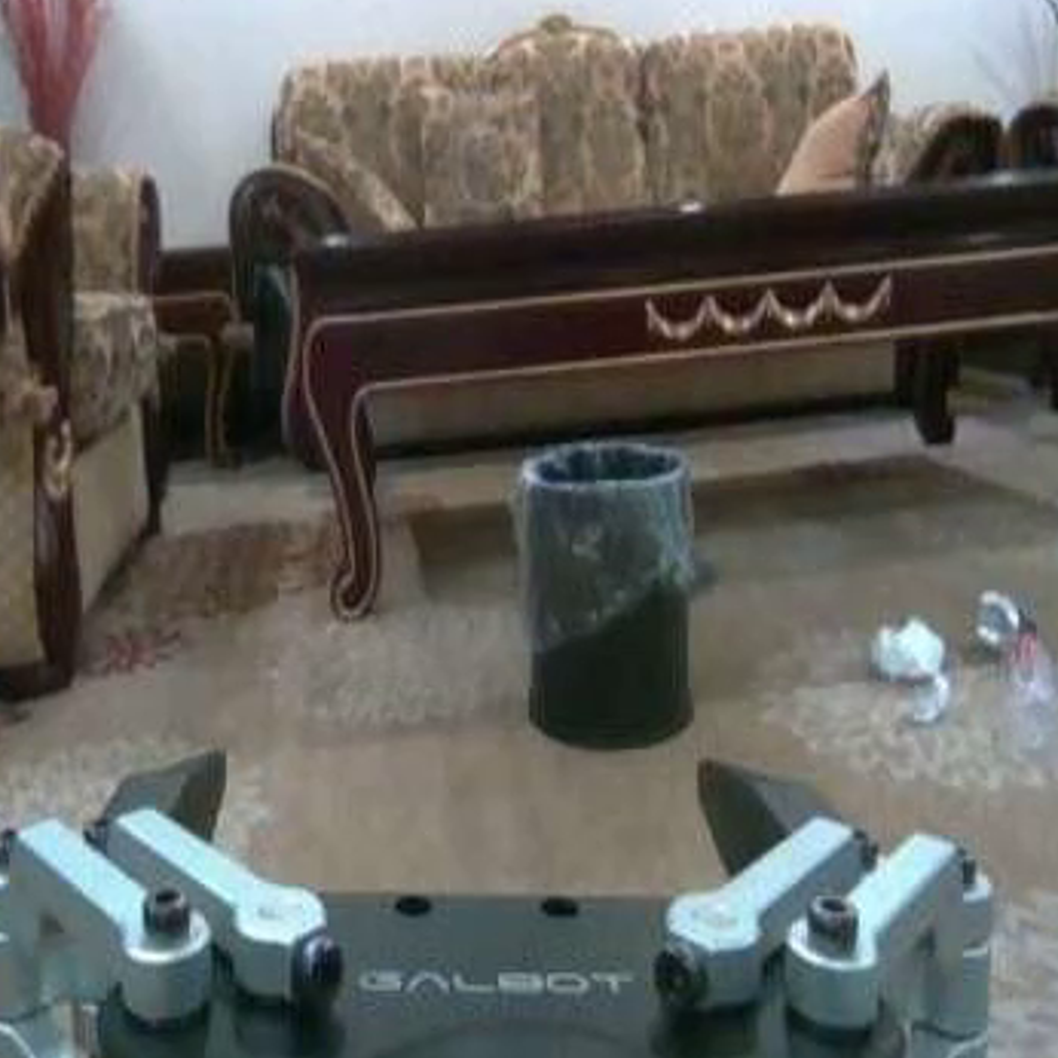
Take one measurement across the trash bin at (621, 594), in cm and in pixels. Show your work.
Real size ≈ 20.5 cm
Edges: (524, 598), (686, 593)
Size in pixels = √((686 - 524)² + (598 - 593)²) = 162 px
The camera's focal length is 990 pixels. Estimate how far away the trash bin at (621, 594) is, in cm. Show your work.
Depth = focal length · real size / size in pixels = 990 · 20.5 / 162 = 125.3 cm
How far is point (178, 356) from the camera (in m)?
2.893
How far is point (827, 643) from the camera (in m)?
1.476
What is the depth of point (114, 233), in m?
2.214
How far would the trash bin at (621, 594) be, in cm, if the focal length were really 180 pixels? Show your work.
Depth = focal length · real size / size in pixels = 180 · 20.5 / 162 = 22.8 cm
